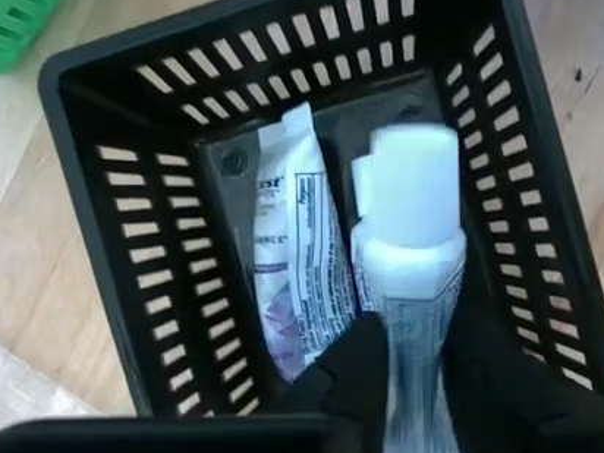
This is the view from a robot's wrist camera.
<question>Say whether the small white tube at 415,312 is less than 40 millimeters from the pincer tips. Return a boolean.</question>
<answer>True</answer>
